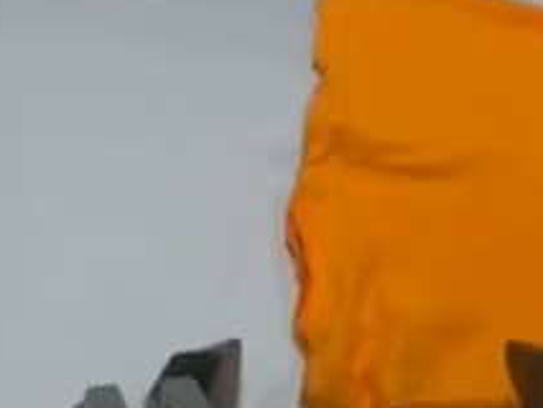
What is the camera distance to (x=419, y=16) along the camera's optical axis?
21.22 inches

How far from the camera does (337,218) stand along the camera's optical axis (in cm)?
31.2

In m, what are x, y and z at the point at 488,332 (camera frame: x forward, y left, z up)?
(0.261, -0.068, -0.040)

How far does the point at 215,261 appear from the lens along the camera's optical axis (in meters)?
0.288

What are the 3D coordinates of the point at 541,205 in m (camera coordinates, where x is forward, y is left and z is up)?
(0.337, -0.111, 0.000)

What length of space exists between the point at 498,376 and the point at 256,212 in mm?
113

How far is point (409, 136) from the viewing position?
0.381 metres

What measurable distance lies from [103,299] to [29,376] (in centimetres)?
3.8

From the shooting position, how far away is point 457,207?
1.084ft

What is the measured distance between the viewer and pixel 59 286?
267mm

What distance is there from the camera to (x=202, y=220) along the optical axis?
0.308 m

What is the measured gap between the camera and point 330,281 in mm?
273

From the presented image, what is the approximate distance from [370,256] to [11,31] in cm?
26.2

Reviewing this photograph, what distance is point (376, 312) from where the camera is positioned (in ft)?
0.869

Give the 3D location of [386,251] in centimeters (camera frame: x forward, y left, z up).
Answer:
(29.7, -4.1, -1.7)
